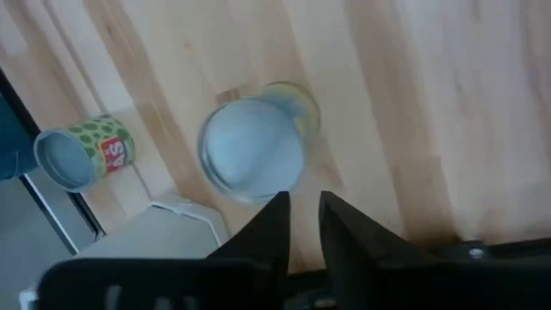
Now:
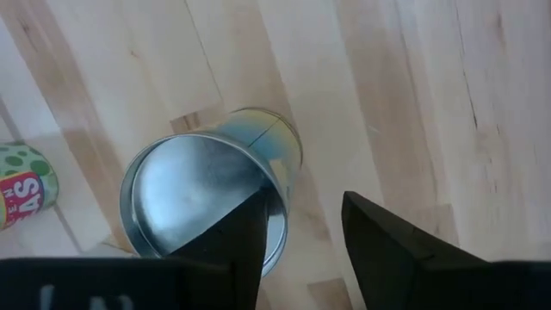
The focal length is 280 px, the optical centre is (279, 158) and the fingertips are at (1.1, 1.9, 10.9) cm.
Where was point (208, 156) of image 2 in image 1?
[254, 116]
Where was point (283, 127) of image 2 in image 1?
[304, 94]
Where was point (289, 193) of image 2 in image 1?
[307, 142]
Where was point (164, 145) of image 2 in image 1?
[224, 109]
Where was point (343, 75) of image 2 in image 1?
[350, 53]
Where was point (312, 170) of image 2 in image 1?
[328, 130]
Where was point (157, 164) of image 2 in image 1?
[219, 123]
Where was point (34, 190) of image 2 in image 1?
[120, 151]
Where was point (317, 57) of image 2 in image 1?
[328, 39]
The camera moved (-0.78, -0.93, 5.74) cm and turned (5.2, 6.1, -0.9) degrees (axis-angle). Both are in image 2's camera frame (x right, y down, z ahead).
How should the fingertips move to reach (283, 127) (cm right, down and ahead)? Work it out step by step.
In image 1: (304, 94)
Lens distortion: small
Without the rotation = (304, 94) rotated by (-5.2, -6.1, 0.9) degrees = (275, 121)
Shift in x = 275 − 283 = -8 px, too small to triangulate
Depth by eye ≈ 17.5 cm
Right of the camera = (x − centre x) × depth ÷ focal length = (283 − 279) × 17.5 ÷ 280 = 0.2 cm
Down from the camera = (y − centre y) × depth ÷ focal length = (127 − 158) × 17.5 ÷ 280 = -1.9 cm
Offset = (right, down, depth) − fingertips = (0.2, -1.9, 17.5) − (1.1, 1.9, 10.9) = (-0.9, -3.8, 6.6) cm
Between the fingers? no
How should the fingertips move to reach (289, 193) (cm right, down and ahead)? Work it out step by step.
In image 1: (307, 142)
Lens distortion: small
Without the rotation = (307, 142) rotated by (-5.2, -6.1, 0.9) degrees = (277, 168)
Shift in y = 168 − 193 = -25 px
Pixels from centre = 168 − 158 = 10 px
Depth = (focal length × move down − pixels from centre × move ahead) ÷ shift = (280 × (-0.93) − 10 × 5.74) ÷ (-25) = (-260.4 − 57.4) ÷ (-25) = -317.8 ÷ (-25) = 12.7 cm
Right of the camera = (x − centre x) × depth ÷ focal length = (289 − 279) × 12.7 ÷ 280 = 0.5 cm
Down from the camera = (y − centre y) × depth ÷ focal length = (193 − 158) × 12.7 ÷ 280 = 1.6 cm
Offset = (right, down, depth) − fingertips = (0.5, 1.6, 12.7) − (1.1, 1.9, 10.9) = (-0.6, -0.3, 1.8) cm
Between the fingers? no
